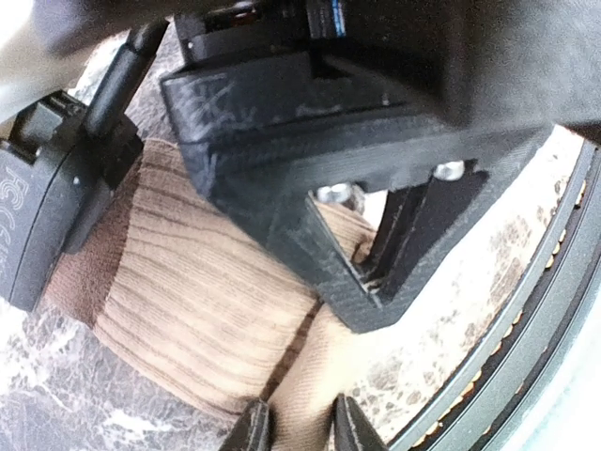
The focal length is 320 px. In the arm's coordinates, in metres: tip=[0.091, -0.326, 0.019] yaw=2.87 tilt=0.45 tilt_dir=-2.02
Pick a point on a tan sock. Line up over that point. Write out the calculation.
Tan sock: pixel (188, 302)
Spot straight below the gripper: (299, 394)
Offset right in the image ≈ -0.035 m
Offset up in the image ≈ 0.028 m
Image right, in the arm's axes = (cos(yaw), sin(yaw)) = (cos(2.87), sin(2.87)) = (-0.963, 0.268)
Image up, in the arm's axes = (-sin(yaw), cos(yaw)) = (-0.268, -0.963)
Move = offset right × image right + offset up × image up = -0.035 × (-0.963, 0.268) + 0.028 × (-0.268, -0.963) = (0.026, -0.036) m
Target = tip + move = (0.091, -0.326) + (0.026, -0.036) = (0.117, -0.362) m
Length of the move = √(0.026² + (-0.036)²) = 0.044 m
Lined up to begin with (within 0.02 m)? 0.044 ≥ 0.02, so no
